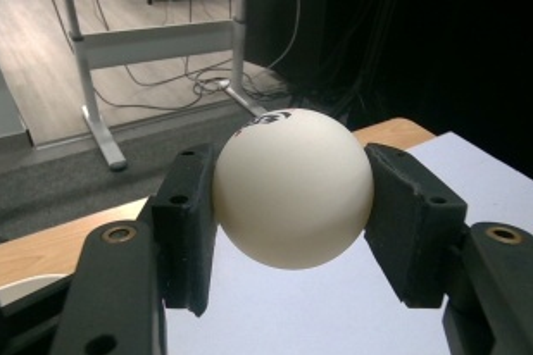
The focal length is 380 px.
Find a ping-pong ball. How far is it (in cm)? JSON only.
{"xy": [292, 181], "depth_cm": 9.5}
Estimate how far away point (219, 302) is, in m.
0.363
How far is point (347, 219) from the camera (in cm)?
9.9
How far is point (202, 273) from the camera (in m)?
0.087
